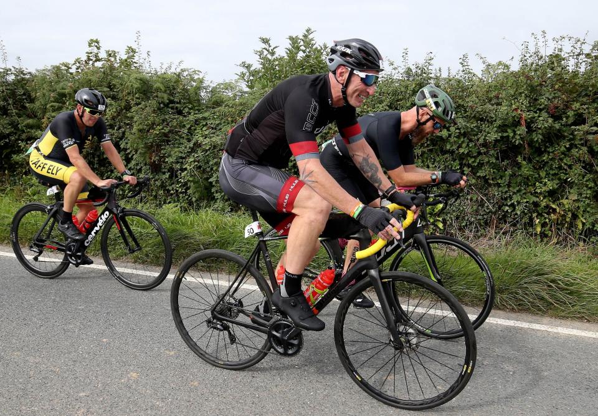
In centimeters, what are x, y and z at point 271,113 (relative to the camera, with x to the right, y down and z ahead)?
(-18, -63, 343)

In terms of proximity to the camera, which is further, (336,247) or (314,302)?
(336,247)

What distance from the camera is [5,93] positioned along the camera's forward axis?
10625 millimetres

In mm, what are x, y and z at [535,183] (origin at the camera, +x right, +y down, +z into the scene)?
(2846, -292, 6227)

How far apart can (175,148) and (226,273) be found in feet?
16.5

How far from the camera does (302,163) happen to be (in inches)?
123

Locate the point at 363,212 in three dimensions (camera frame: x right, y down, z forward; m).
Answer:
(0.36, 0.03, 2.92)

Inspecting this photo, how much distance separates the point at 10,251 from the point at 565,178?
23.4 feet

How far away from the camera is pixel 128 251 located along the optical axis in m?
5.78

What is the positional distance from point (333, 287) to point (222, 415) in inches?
41.0

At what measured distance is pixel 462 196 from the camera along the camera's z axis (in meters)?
6.59

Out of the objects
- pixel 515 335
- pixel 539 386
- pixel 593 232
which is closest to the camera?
pixel 539 386

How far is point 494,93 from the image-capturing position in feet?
21.0

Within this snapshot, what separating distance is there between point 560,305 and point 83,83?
28.4 feet

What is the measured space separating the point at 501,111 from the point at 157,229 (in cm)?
417

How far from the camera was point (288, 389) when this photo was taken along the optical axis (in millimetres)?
3412

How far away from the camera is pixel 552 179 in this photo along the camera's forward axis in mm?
6113

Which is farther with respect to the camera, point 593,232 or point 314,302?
point 593,232

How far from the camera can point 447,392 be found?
120 inches

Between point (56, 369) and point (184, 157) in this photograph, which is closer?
point (56, 369)

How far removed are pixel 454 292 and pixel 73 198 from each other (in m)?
4.14

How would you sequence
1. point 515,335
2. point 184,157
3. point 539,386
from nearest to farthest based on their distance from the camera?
point 539,386 < point 515,335 < point 184,157

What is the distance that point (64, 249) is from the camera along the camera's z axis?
5863mm
